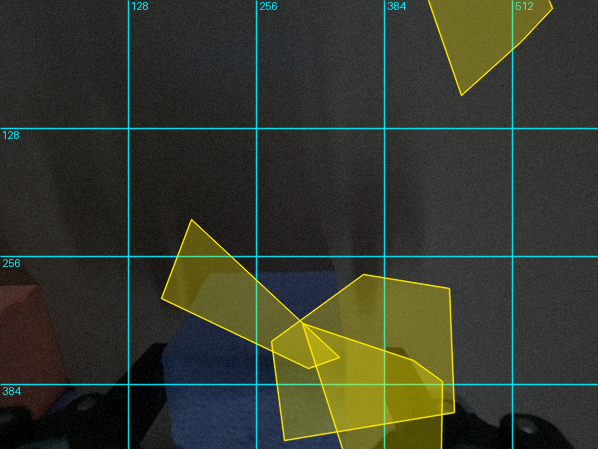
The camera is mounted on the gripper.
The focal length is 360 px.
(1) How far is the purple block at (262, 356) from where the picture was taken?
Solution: Around 4.2 in
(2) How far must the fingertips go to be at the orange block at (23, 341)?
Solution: Around 4.5 in
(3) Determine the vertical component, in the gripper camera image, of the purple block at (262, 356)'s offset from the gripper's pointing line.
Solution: Up by 1.2 in
